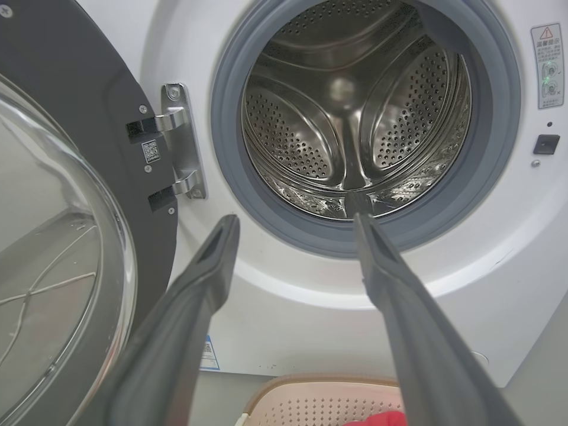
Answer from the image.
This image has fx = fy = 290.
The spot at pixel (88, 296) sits 28.5 cm from the camera.
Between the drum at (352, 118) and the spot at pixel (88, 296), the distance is 59.8 cm.
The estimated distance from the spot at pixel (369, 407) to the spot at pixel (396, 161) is 52.8 cm.
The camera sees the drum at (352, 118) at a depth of 67.1 cm.
